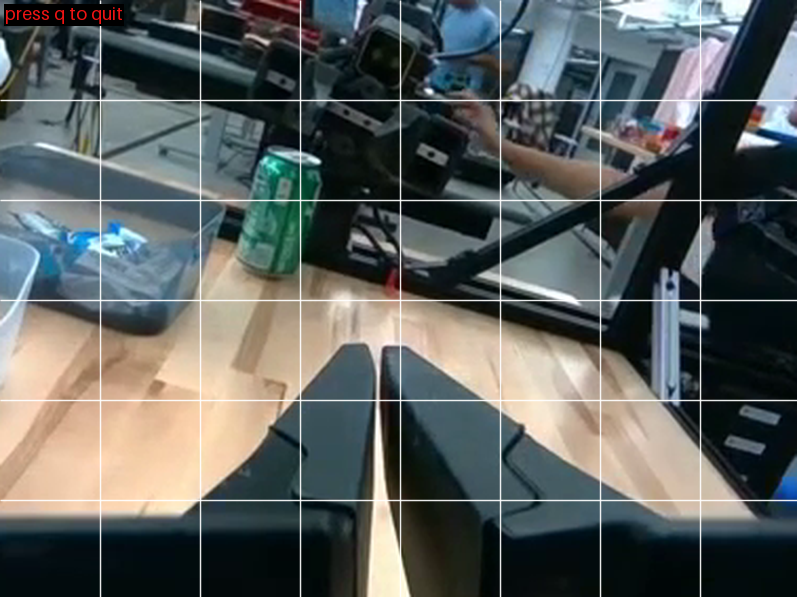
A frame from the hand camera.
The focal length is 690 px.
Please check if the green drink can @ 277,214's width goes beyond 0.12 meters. nope
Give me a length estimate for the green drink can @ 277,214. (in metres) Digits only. 0.126
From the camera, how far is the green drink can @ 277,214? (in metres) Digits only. 0.659
